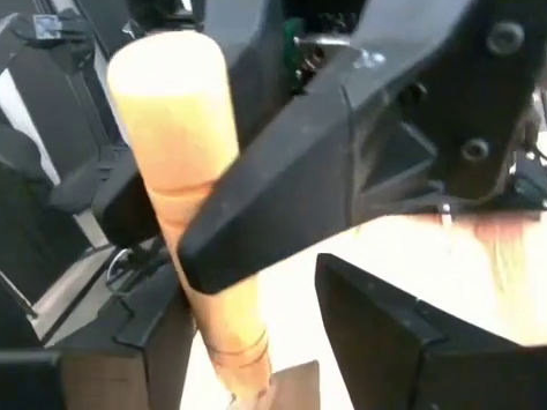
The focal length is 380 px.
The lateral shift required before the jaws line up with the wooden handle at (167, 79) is 0.019 meters left.
